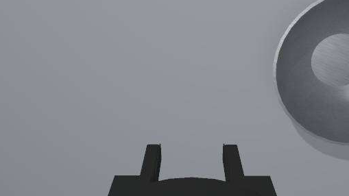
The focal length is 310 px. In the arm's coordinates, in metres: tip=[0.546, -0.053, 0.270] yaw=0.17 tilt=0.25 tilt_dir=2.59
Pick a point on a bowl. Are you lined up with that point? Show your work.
Bowl: at (345, 67)
Where the gripper would land: (226, 72)
Gap right in the image ≈ 0.134 m
Gap up in the image ≈ 0.012 m
Image right, in the arm's axes = (cos(yaw), sin(yaw)) = (cos(0.17), sin(0.17)) = (0.986, 0.169)
Image up, in the arm's axes = (-sin(yaw), cos(yaw)) = (-0.169, 0.986)
Move = gap right × image right + gap up × image up = 0.134 × (0.986, 0.169) + 0.012 × (-0.169, 0.986) = (0.130, 0.034) m
Goal = tip + move = (0.546, -0.053) + (0.130, 0.034) = (0.676, -0.019) m
Length of the move = √(0.130² + 0.034²) = 0.134 m
Lined up (within 0.02 m)? 0.134 ≥ 0.02, so no
